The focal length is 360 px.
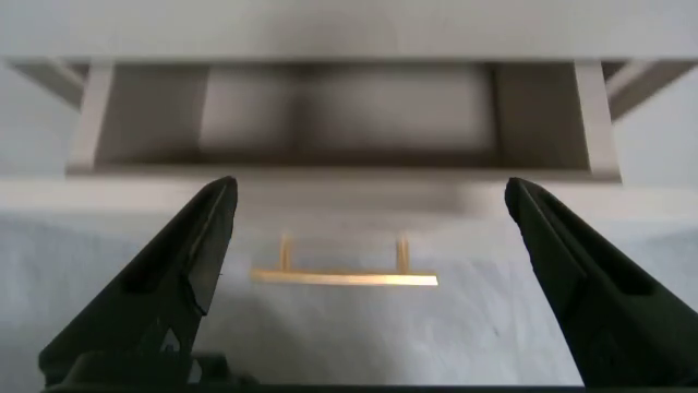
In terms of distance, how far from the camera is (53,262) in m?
0.759

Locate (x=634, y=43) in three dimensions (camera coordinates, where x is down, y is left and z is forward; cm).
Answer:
(-7.8, -14.7, 18.0)

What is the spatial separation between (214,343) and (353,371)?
27.5cm

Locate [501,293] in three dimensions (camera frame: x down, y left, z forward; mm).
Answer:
(187, -298, 685)

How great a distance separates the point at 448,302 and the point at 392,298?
10.8 centimetres

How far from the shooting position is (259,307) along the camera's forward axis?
0.704 m

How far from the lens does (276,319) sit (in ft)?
2.290

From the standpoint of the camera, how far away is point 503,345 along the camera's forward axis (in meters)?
0.658

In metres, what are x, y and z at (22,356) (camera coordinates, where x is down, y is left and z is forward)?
(0.325, 0.654, 0.723)

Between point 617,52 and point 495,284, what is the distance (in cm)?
57.6

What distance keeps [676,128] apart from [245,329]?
2.271 feet

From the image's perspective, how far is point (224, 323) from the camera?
2.302ft

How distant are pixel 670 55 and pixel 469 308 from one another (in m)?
0.575

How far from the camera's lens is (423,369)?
655 millimetres

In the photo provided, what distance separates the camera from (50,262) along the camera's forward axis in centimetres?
75.9

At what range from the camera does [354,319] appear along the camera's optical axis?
0.688 metres

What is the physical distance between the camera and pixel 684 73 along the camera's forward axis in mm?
204

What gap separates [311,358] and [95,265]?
19.51 inches
